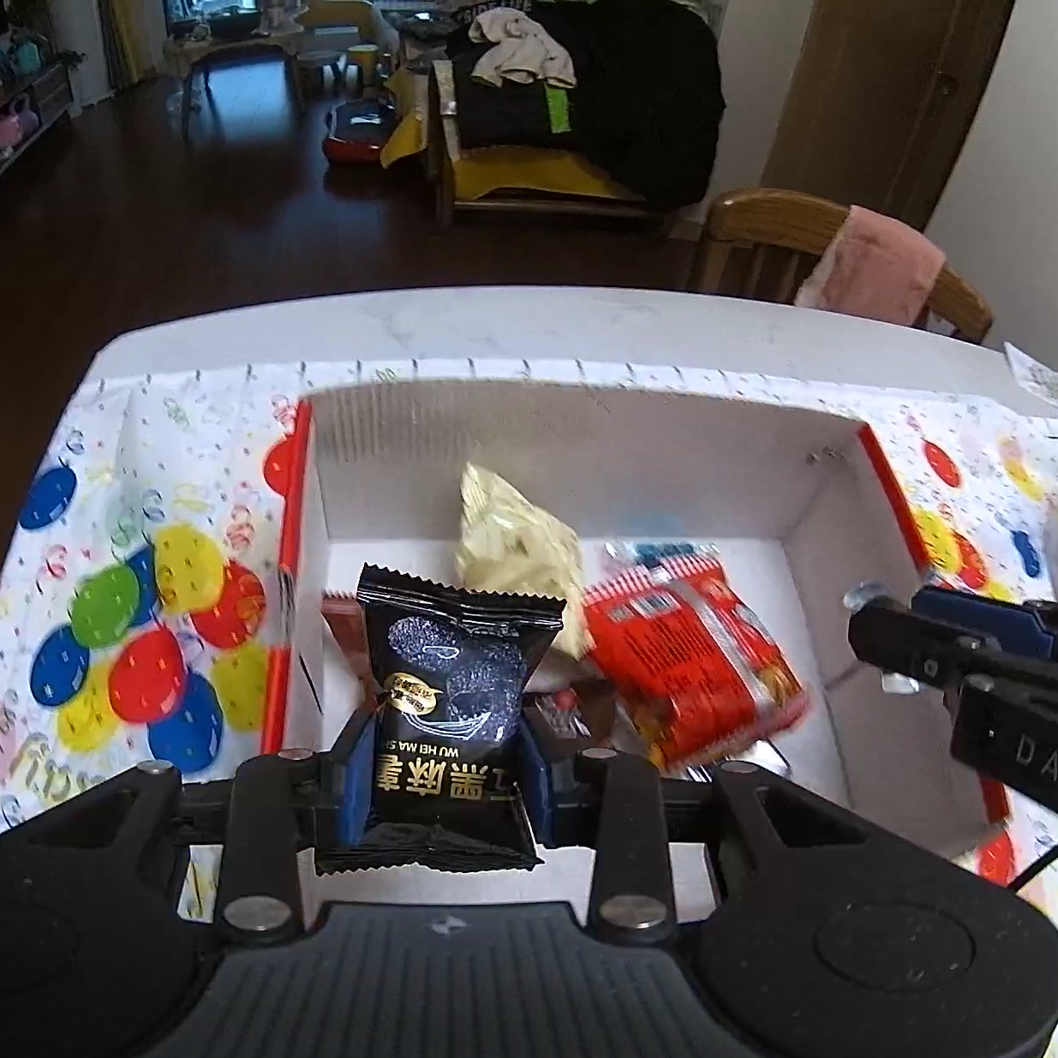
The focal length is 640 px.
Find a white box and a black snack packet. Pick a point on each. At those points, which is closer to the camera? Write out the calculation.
White box: at (803, 508), depth ~ 33.2 cm
Black snack packet: at (455, 655), depth ~ 14.7 cm
Comparison: 14.7 < 33.2
Closer to the camera: black snack packet
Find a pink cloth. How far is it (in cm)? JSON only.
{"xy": [879, 268], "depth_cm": 62.7}
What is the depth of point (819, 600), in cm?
31.9
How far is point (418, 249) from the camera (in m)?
1.75
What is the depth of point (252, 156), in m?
2.19
